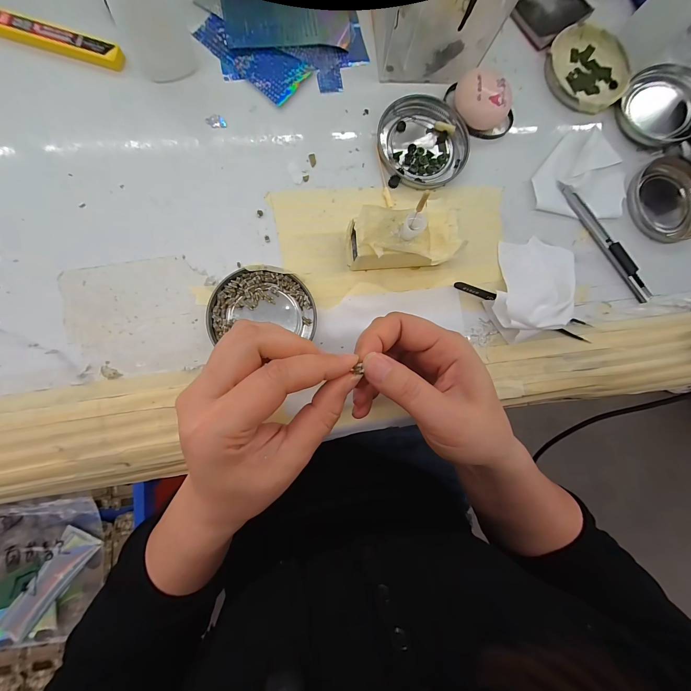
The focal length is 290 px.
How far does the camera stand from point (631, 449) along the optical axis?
1.177m

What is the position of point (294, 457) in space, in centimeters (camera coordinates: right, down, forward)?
(-2.7, 5.8, 15.3)

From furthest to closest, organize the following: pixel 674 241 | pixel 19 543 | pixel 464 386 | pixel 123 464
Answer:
1. pixel 19 543
2. pixel 674 241
3. pixel 123 464
4. pixel 464 386

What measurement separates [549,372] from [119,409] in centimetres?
34.3

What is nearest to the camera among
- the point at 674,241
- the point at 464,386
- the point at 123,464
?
the point at 464,386

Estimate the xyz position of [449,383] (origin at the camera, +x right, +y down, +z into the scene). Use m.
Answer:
(0.062, 0.023, 0.173)

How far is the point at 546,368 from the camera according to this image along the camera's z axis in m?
0.254

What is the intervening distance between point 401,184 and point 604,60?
0.244 meters

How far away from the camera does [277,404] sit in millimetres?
135

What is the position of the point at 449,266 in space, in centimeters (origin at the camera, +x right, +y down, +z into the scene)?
(9.0, -6.8, 25.2)

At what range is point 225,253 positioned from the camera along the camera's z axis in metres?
0.232

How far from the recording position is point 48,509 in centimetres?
42.9

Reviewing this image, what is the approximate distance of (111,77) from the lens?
232mm

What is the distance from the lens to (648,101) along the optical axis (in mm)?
380

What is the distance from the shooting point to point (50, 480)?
204mm

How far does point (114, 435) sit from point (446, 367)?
23.1cm

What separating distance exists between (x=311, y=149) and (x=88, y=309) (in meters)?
0.215

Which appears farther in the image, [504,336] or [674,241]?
[674,241]

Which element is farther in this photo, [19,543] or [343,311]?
[19,543]

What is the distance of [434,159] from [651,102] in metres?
0.373

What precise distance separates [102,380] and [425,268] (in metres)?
0.266

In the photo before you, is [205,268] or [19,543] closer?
[205,268]

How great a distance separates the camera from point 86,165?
0.224 metres
